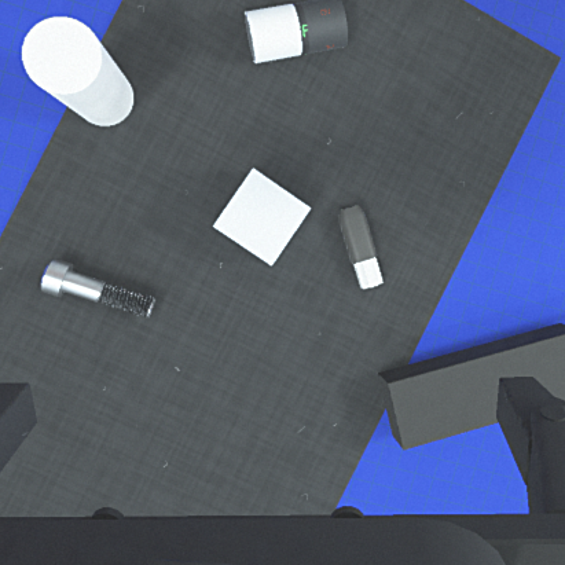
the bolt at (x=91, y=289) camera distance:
33.7 cm
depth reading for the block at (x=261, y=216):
32.1 cm
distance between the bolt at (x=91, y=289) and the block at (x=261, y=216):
9.7 cm
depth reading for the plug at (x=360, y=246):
34.9 cm
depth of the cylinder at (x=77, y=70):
25.8 cm
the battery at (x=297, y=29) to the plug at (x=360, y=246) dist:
11.8 cm
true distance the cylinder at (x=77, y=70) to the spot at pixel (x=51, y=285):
11.9 cm
